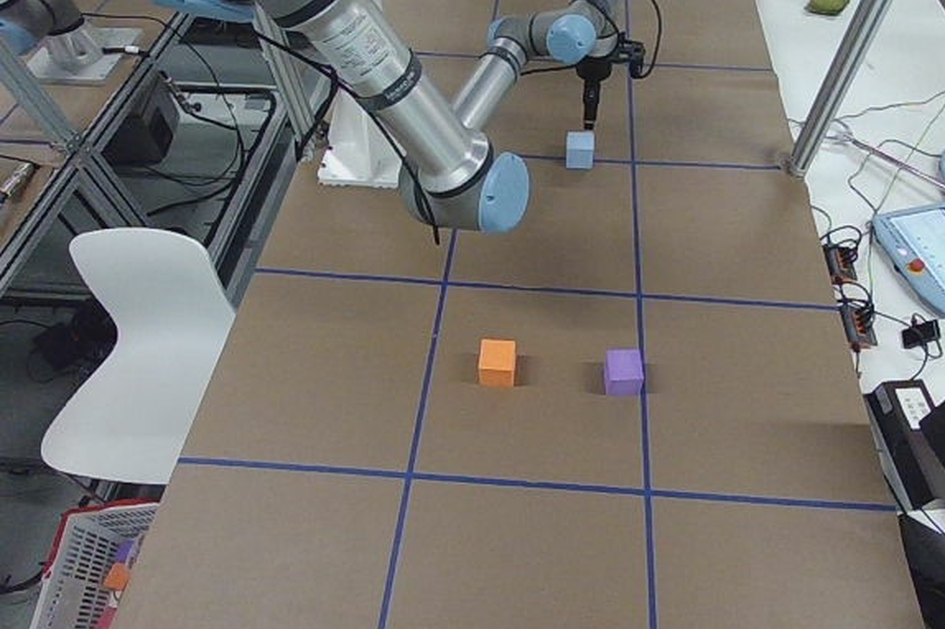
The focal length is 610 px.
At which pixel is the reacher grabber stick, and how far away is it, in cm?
(840, 130), 167.8 cm
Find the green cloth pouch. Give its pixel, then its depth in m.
(823, 0), 2.018 m
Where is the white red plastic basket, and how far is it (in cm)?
(94, 550), 166.2 cm
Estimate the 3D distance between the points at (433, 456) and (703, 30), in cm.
147.5
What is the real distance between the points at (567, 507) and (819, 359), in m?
0.561
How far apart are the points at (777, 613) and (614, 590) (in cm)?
24.0
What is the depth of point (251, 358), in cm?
114.5
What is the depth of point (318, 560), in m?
0.939
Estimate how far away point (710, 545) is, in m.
0.955
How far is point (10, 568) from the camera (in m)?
1.609
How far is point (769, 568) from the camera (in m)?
0.935
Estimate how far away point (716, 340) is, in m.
1.173
